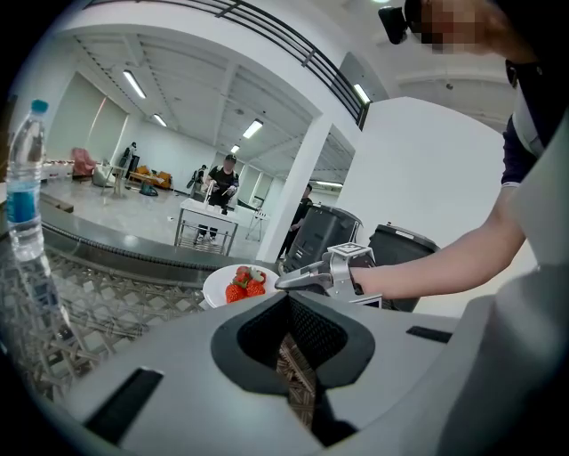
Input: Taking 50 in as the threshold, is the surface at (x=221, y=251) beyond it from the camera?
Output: Yes
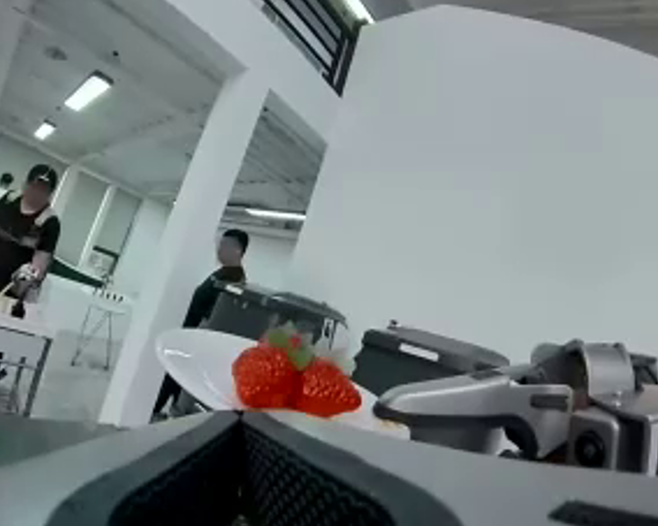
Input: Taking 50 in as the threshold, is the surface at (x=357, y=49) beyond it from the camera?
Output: Yes
